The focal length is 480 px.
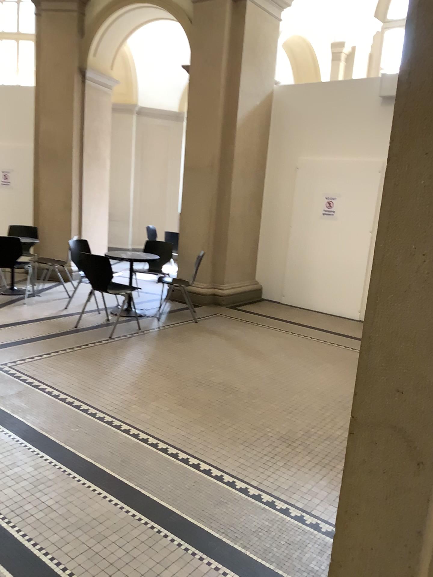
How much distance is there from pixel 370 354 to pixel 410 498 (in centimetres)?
29

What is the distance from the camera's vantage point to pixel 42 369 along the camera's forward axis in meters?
3.85

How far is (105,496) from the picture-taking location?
233 cm

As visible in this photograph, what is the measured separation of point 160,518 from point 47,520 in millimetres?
495

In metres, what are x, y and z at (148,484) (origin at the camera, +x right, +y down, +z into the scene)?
(-0.35, 1.01, 2.44)

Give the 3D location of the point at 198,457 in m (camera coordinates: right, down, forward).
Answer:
(-0.11, 0.97, 2.73)

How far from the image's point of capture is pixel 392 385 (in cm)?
95

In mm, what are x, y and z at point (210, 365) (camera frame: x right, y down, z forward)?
(-68, 695, 4262)

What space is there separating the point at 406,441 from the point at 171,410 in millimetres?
2528

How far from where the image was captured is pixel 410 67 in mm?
871

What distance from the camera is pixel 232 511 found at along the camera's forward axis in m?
2.28

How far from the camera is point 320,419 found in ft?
11.0

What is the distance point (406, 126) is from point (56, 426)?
2.73 m

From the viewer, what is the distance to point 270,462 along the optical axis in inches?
108

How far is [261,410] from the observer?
3.42 metres

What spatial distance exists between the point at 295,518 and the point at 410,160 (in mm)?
1912

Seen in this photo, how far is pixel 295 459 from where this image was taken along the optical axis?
2789 mm

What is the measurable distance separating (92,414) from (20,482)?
2.59 ft
